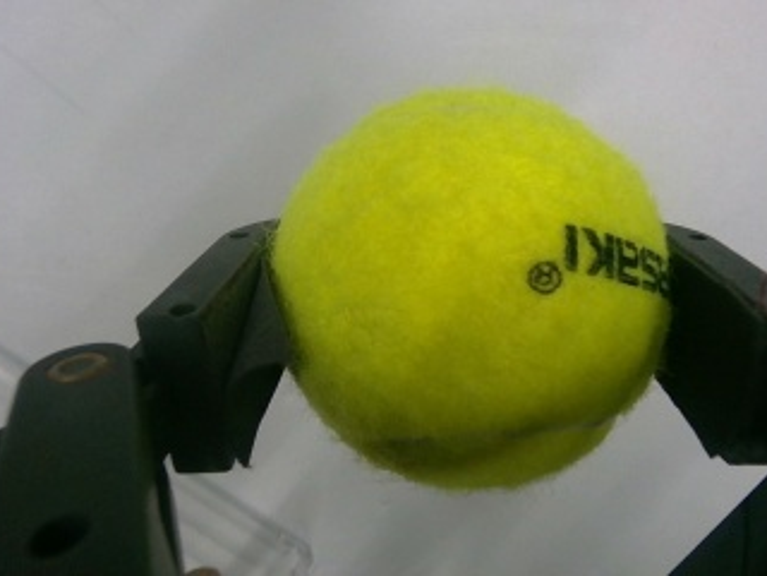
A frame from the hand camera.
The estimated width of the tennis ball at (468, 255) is 2.6 in.
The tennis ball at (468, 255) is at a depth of 3.0 in.
